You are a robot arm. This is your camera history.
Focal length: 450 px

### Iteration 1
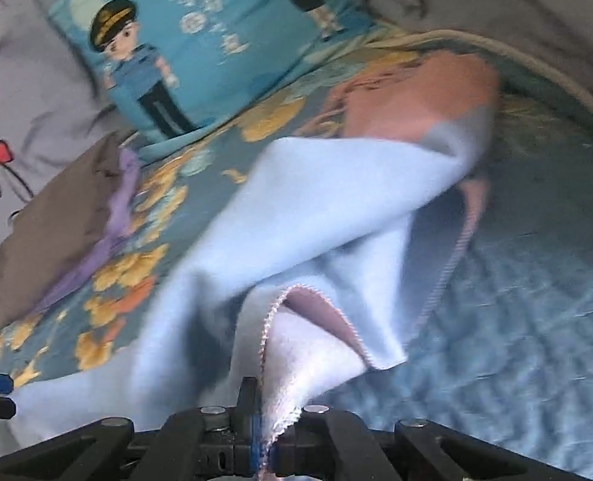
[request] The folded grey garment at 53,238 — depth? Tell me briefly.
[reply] 45.8 cm.
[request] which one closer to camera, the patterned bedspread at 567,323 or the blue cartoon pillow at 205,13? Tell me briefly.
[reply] The patterned bedspread is the nearer one.
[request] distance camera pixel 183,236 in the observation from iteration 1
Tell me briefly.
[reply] It's about 44.7 cm away.

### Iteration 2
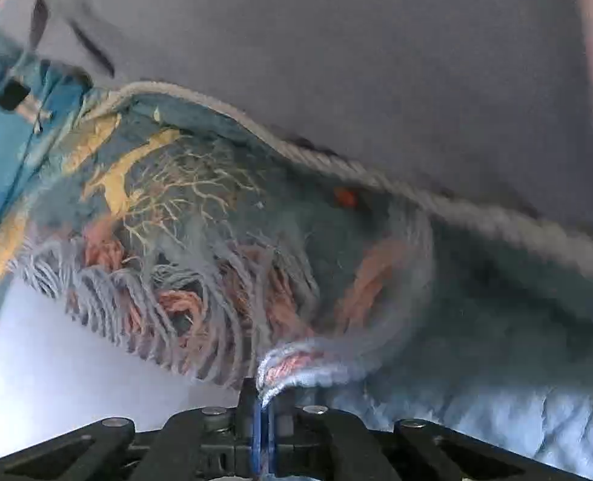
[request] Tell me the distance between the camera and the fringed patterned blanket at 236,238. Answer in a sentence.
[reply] The camera is 20.8 cm from the fringed patterned blanket at 236,238.
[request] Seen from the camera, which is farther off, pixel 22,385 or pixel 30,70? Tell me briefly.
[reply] Pixel 30,70 lies farther out.
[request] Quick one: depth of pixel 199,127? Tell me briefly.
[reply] About 28.9 cm.
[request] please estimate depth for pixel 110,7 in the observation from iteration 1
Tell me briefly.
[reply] That's 57.0 cm.

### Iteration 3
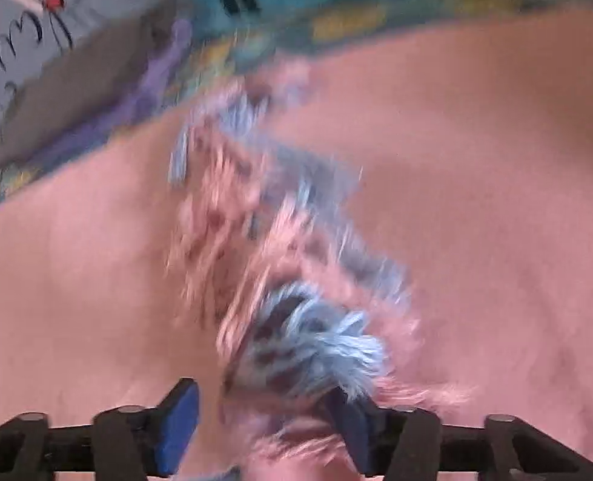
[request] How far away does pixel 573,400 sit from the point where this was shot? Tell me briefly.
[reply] Around 13.5 cm.
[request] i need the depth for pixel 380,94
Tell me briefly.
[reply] Close to 25.4 cm.
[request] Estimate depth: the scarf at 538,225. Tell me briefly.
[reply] 18.0 cm, roughly.
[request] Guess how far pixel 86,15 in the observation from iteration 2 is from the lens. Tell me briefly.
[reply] Maybe 28.5 cm.
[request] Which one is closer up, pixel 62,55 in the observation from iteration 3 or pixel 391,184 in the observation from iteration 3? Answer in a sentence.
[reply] It looks like pixel 391,184 in the observation from iteration 3 is nearer.

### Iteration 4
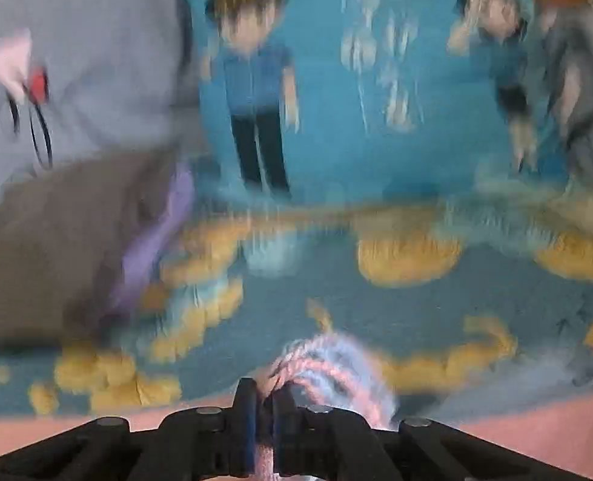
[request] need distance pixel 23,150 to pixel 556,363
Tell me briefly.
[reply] Close to 69.0 cm.
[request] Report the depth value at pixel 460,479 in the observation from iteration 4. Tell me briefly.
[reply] Somewhere near 6.0 cm.
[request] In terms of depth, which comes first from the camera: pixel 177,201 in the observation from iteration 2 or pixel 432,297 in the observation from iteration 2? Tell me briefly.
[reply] Pixel 432,297 in the observation from iteration 2 is closest.

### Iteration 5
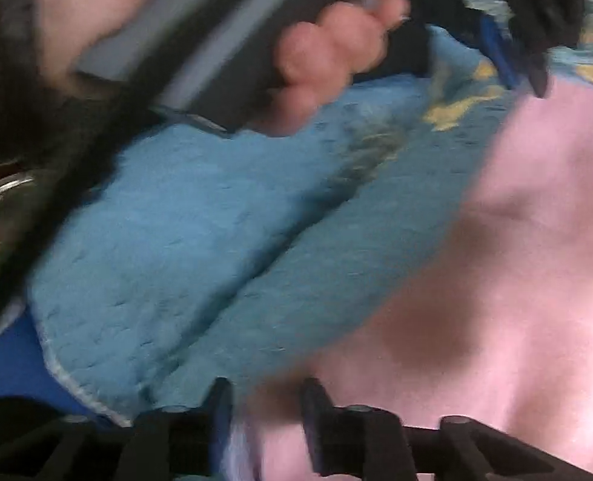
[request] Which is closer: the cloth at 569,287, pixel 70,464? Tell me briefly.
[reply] Pixel 70,464, I think.
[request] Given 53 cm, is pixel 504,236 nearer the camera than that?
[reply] Yes
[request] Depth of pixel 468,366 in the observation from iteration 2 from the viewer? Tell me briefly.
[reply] Estimated at 12.7 cm.
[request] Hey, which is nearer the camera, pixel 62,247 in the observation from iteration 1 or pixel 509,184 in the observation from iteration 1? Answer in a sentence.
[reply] Pixel 509,184 in the observation from iteration 1 is the nearer one.
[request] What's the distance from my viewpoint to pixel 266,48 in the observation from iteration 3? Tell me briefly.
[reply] It's roughly 46.5 cm from the lens.
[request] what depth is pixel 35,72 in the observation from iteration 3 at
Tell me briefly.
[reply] Looks like 68.8 cm.
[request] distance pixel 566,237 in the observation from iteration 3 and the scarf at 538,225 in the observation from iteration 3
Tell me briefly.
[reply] Around 1.4 cm, point to point.
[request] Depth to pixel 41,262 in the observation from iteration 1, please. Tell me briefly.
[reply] Its depth is about 45.5 cm.
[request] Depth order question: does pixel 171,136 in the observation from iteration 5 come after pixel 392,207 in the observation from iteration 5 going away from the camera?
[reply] Yes
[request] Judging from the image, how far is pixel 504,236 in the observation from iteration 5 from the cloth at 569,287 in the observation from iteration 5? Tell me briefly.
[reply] Looks like 4.9 cm.
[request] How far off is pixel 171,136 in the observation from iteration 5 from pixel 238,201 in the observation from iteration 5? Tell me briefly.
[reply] About 13.4 cm.
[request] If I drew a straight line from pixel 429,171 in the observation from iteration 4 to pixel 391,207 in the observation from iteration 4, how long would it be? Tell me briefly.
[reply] Just about 5.0 cm.
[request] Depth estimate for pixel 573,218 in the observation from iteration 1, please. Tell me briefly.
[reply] 23.8 cm from the camera.
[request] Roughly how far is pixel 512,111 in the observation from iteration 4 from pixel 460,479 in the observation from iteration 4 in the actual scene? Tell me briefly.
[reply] Around 42.3 cm.
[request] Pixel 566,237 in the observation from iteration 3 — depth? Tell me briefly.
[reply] About 17.1 cm from the camera.
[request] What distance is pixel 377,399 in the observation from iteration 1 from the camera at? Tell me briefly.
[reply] About 23.0 cm from the camera.
